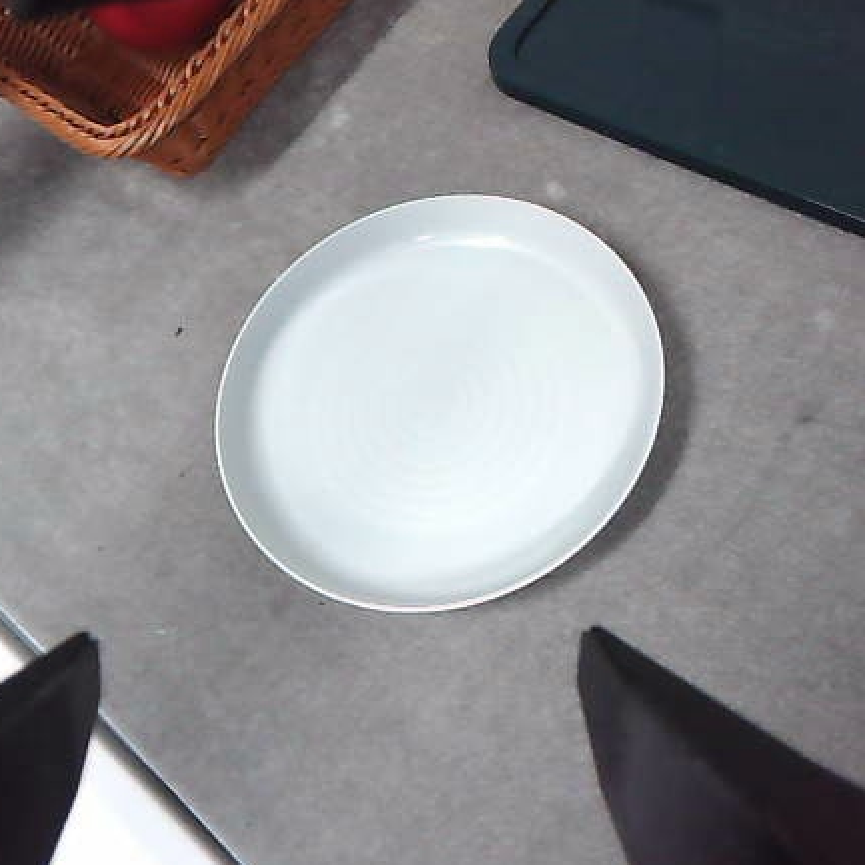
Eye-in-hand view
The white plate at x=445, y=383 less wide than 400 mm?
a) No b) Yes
b
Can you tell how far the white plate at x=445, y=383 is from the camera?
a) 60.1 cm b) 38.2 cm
b
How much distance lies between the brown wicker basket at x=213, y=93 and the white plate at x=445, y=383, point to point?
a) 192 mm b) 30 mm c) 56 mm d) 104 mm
a
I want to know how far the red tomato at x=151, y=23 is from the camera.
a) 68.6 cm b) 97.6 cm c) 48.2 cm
c
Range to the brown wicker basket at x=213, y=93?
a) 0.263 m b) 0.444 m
b
